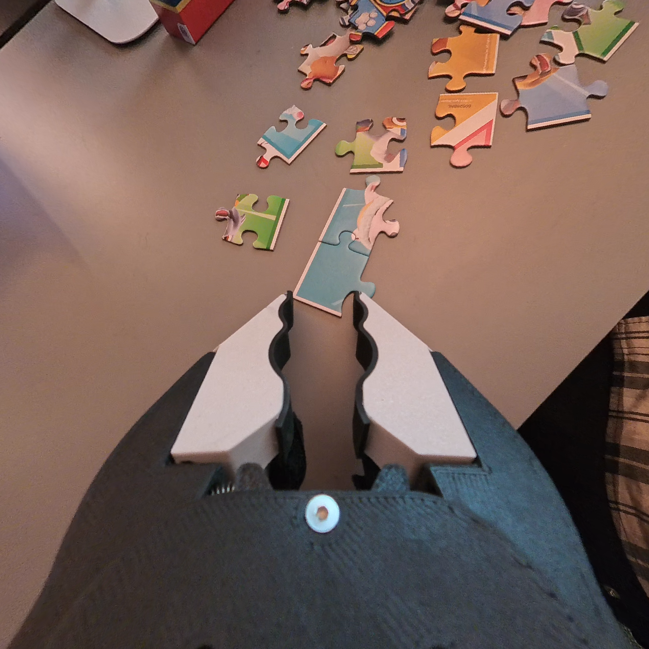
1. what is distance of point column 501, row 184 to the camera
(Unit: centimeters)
15.2 cm, roughly.
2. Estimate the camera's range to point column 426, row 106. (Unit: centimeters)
The depth is 17.4 cm.
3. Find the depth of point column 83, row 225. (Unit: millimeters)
Somewhere near 210 mm.
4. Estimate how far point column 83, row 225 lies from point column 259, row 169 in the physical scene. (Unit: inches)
It's about 5.7 in.
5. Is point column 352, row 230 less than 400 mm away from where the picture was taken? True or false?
true
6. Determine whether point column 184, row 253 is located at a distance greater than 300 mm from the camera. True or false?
false
